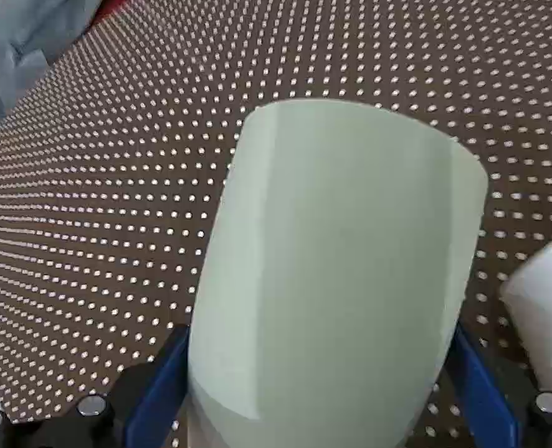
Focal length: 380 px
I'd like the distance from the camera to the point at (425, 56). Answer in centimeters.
23.3 centimeters

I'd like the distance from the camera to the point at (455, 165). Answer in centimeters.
8.1 centimeters

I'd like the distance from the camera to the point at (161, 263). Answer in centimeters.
23.5 centimeters

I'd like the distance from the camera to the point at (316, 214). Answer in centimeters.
7.9 centimeters

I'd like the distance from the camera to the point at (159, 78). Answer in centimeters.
30.3 centimeters

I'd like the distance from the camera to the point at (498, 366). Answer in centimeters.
7.9 centimeters

